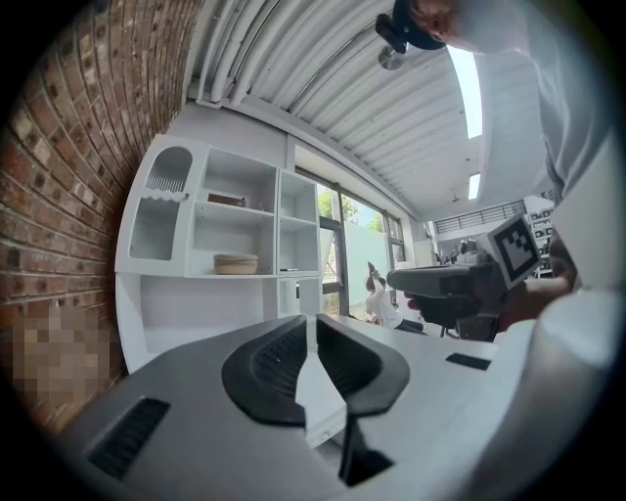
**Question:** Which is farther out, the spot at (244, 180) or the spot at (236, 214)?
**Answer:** the spot at (244, 180)

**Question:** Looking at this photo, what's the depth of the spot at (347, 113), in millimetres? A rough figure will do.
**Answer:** around 1284 millimeters

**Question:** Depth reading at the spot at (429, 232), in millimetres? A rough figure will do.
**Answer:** around 4204 millimeters

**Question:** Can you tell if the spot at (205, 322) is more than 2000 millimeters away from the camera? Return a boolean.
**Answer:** false

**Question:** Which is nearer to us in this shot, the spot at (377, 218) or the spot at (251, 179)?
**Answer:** the spot at (251, 179)

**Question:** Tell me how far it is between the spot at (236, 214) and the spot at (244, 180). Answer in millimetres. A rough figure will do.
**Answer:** around 341 millimeters

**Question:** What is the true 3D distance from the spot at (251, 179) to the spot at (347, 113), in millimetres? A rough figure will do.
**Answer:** around 1374 millimeters

